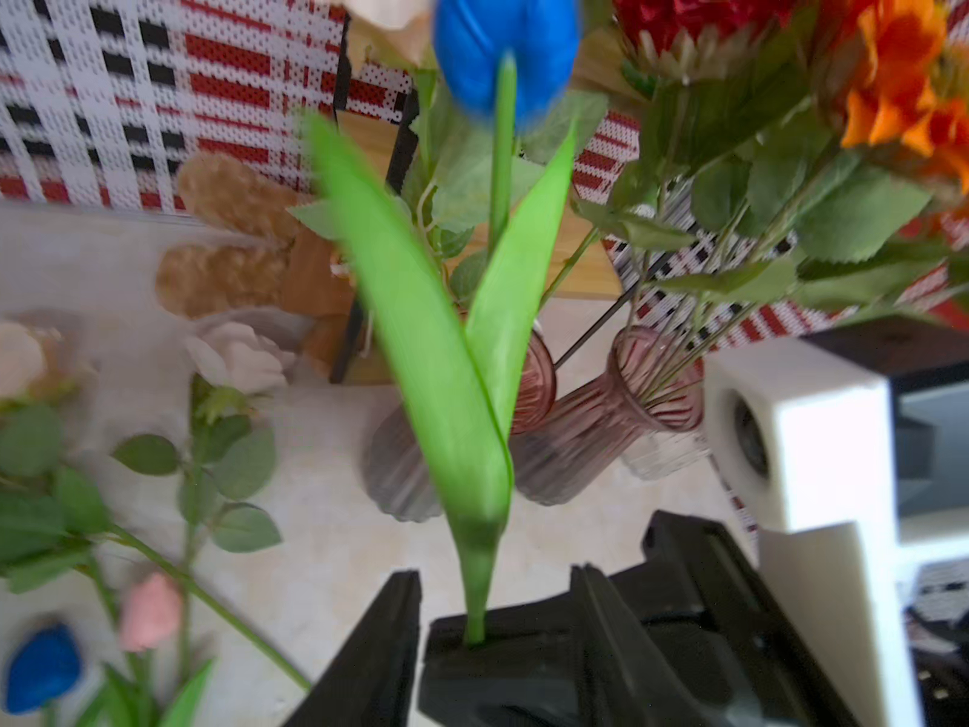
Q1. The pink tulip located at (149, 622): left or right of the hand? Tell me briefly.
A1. Confirmed: left.

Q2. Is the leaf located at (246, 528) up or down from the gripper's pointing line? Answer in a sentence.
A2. To aim directly at the leaf located at (246, 528), the end effector must shift, in its own frame, down.

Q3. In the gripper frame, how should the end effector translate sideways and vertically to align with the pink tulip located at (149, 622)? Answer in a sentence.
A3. Go 23.5 cm to the left and 18.8 cm down.

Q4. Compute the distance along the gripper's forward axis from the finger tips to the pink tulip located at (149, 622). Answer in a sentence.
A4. It's 11.0 cm.

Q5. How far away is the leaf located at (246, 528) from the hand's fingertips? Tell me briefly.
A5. approx 34.0 cm

